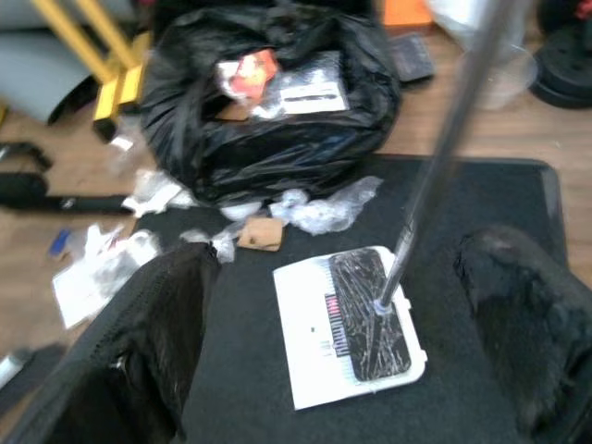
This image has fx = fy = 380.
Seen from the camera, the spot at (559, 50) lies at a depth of 32 in.
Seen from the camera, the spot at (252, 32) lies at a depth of 32 in.
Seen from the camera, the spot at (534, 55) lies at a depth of 33 in.
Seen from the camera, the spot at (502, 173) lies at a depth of 31 in.
